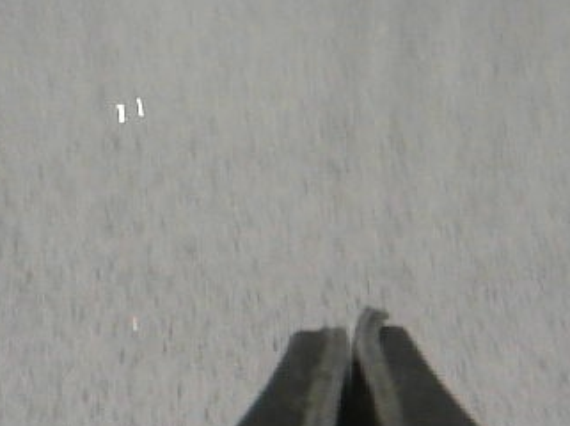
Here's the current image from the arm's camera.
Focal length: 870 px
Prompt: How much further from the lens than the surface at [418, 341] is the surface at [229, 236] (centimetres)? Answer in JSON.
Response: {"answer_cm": 5.7}

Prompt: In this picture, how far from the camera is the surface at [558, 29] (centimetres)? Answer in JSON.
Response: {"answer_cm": 58.1}

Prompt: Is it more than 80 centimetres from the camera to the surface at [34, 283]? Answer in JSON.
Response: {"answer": false}

